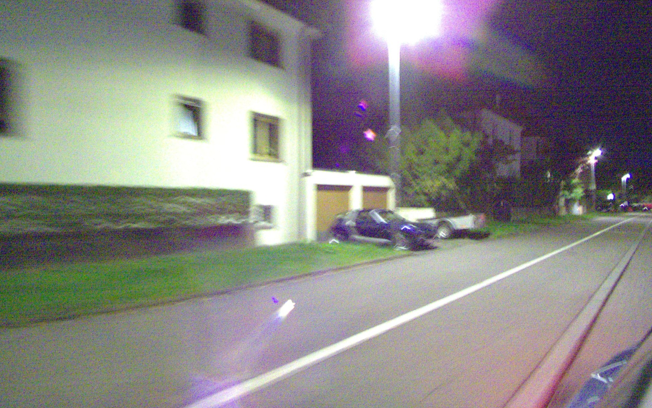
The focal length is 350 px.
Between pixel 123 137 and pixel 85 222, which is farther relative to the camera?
pixel 123 137

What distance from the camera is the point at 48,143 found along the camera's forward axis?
23.2 ft

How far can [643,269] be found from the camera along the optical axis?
7949 millimetres

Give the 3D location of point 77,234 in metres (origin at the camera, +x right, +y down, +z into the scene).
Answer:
(-4.40, 0.52, 6.18)

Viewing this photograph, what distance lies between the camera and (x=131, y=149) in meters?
8.23

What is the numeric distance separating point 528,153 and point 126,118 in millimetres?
37095

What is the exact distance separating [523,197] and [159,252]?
24005 millimetres

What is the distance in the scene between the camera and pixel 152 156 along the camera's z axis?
857 centimetres

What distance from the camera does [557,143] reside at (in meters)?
35.9

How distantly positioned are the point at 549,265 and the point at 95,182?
1013 cm

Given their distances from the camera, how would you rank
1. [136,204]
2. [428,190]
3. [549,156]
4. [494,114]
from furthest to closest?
[549,156], [494,114], [428,190], [136,204]

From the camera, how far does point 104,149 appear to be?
7.82m

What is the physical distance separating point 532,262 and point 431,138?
769 centimetres

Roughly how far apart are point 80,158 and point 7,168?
1.21m

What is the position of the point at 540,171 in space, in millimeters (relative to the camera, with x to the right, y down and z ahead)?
(19309, -2788, 32440)

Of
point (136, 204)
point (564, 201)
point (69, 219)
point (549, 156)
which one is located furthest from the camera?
point (549, 156)

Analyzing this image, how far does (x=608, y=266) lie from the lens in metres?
7.99

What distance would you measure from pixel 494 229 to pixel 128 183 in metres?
13.2

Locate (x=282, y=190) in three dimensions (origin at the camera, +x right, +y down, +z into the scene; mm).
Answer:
(-1429, -431, 11560)

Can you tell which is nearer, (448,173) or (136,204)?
(136,204)

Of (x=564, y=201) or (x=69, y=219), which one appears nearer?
(x=69, y=219)

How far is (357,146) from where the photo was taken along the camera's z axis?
62.0 feet

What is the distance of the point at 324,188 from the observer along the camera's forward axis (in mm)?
13406
